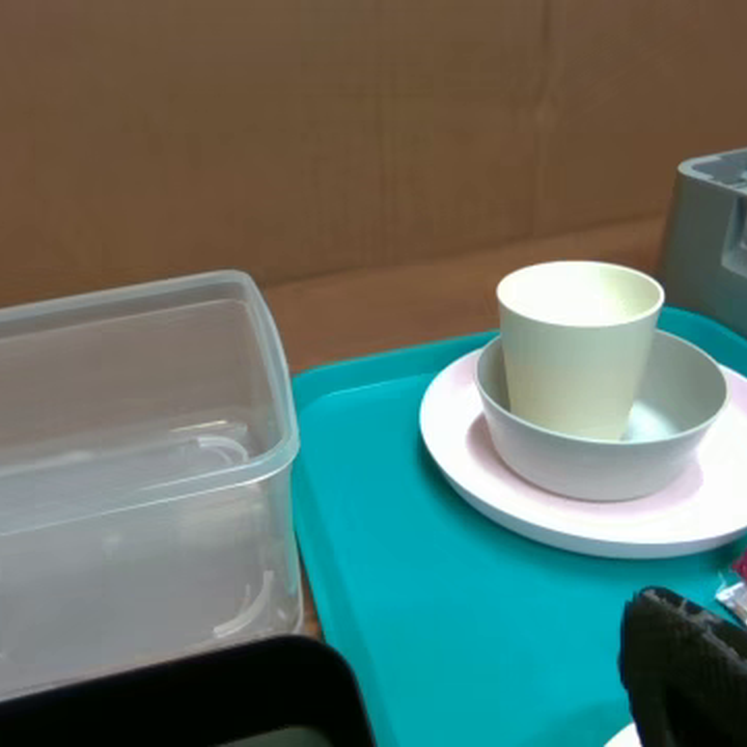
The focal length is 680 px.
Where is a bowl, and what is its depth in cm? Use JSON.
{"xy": [584, 467], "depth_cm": 31.2}
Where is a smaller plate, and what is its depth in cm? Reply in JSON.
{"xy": [741, 478], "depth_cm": 32.2}
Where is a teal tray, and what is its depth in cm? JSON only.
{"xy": [469, 615], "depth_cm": 28.7}
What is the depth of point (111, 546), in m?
0.250
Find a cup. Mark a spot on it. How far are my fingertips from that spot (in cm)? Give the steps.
Where the fingertips would meet: pixel (296, 613), depth ≈ 9.5 cm
Cup: pixel (579, 308), depth ≈ 33.6 cm
Forward = object depth − fingertip depth = 33.6 − 9.5 = 24.1 cm
Right of the fingertips ≈ 14.0 cm
Down from the fingertips ≈ -6.7 cm
Straight-line distance = √(forward² + right² + down²) = √(24.1² + 14.0² + (-6.7)²) = 28.7 cm
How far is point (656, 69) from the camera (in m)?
0.592
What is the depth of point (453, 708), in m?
0.252
